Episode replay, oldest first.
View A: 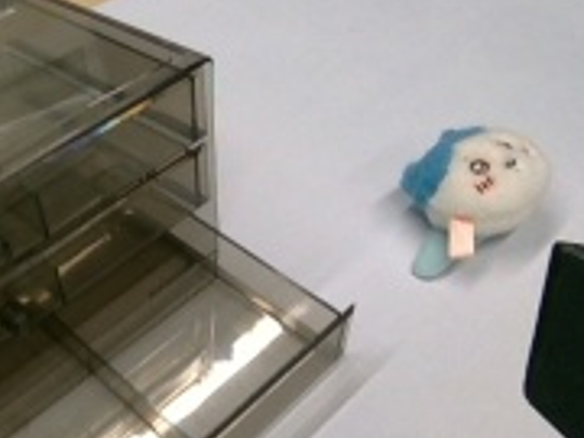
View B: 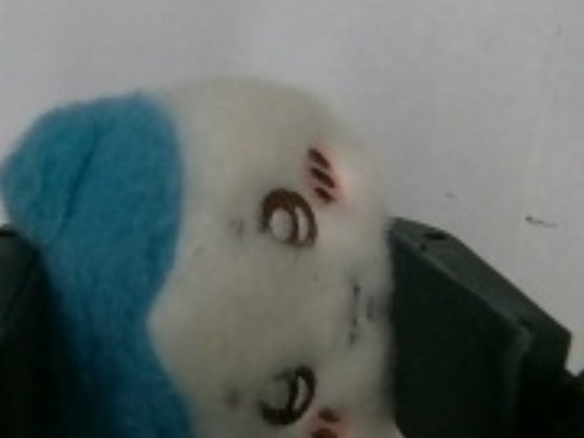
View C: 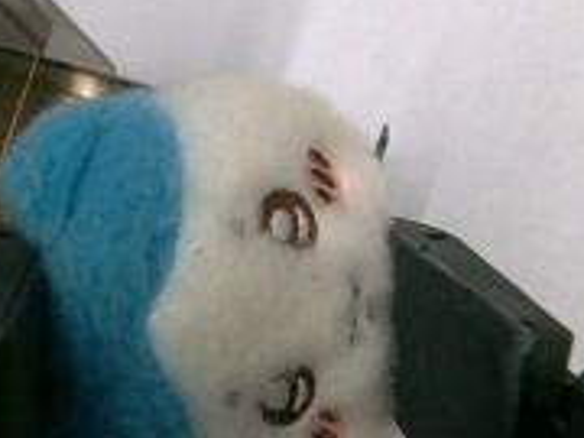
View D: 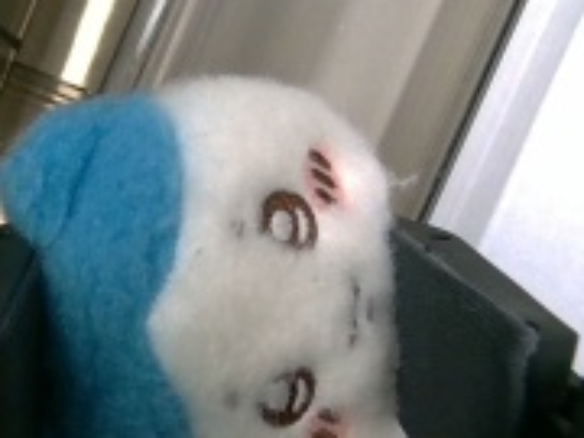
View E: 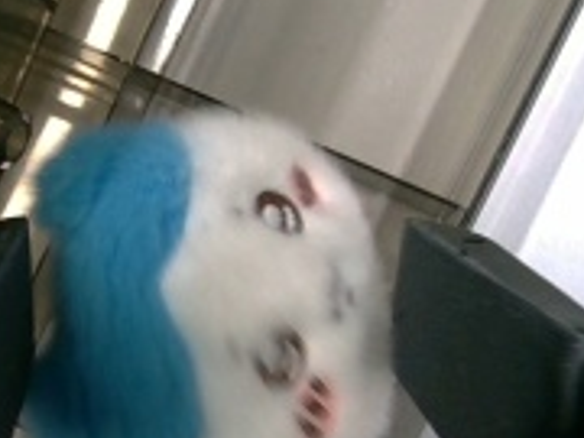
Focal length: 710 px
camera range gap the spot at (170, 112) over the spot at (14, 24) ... 41 millimeters
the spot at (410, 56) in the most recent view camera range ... 148 millimeters
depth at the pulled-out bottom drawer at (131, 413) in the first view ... 259 millimeters
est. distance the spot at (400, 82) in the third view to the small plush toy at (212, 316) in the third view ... 128 millimeters
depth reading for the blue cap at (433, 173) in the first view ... 335 millimeters
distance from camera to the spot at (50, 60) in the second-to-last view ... 155 millimeters
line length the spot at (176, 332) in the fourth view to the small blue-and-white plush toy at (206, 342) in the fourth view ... 3 millimeters
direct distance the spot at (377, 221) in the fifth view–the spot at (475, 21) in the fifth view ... 43 millimeters
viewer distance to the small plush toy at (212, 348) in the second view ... 70 millimeters
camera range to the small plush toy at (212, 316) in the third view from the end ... 71 millimeters
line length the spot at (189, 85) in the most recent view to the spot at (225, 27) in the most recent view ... 14 millimeters
